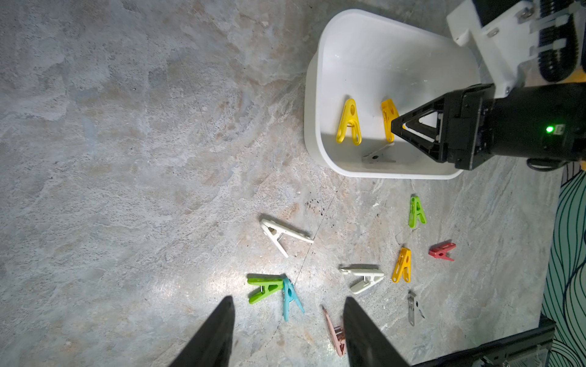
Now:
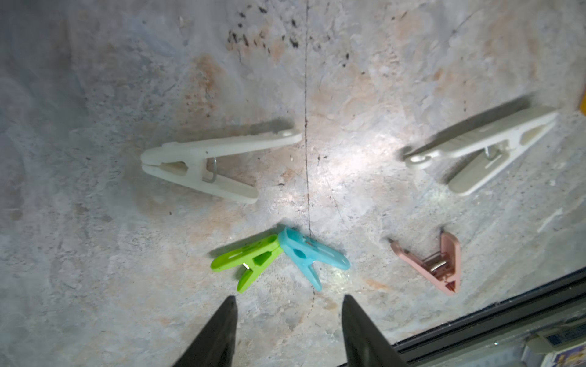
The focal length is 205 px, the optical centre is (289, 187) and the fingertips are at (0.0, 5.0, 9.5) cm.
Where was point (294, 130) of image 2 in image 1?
[310, 238]
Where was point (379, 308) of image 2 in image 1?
[303, 357]
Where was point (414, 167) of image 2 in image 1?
[341, 273]
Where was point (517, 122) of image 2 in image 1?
[373, 271]
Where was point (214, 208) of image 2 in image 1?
[265, 253]
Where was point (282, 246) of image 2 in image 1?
[284, 284]
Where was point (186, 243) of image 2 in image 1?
[242, 263]
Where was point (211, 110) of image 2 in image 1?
[289, 217]
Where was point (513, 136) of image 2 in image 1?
[372, 276]
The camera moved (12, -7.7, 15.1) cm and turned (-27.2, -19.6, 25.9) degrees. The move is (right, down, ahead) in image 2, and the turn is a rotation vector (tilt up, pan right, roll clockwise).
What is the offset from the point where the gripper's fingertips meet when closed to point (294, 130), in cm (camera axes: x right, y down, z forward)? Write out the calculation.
Match in image 1: (310, 238)
Lens distortion: small
Without the rotation = (310, 238) rotated by (27.2, 19.6, -25.9) degrees = (386, 107)
Shift in x = 386 - 294 = 92 px
Pixels from centre = 386 - 289 = 97 px
Depth = (focal length * move right - pixels from centre * move ahead) / shift = (205 * 12 - 97 * 15.1) / 92 = (2460 - 1464.7) / 92 = 995.3 / 92 = 10.8 cm
Right of the camera: about 0.3 cm
Down from the camera: about -2.8 cm
Offset = (right, down, depth) - fingertips = (0.3, -2.8, 10.8) - (0.0, 5.0, 9.5) = (0.3, -7.8, 1.3) cm
Between the fingers? no
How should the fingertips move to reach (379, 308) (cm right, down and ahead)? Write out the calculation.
Match in image 1: (303, 357)
Lens distortion: small
Without the rotation = (303, 357) rotated by (27.2, 19.6, -25.9) degrees = (414, 211)
Shift in y = 211 - 308 = -97 px
Pixels from centre = 211 - 187 = 24 px
Depth = (focal length * move down - pixels from centre * move ahead) / shift = (205 * (-7.7) - 24 * 15.1) / (-97) = (-1578.5 - 362.4) / (-97) = -1940.9 / (-97) = 20.0 cm
Right of the camera: about 8.8 cm
Down from the camera: about 11.0 cm
Offset = (right, down, depth) - fingertips = (8.8, 11.0, 20.0) - (0.0, 5.0, 9.5) = (8.8, 6.0, 10.5) cm
Between the fingers? no
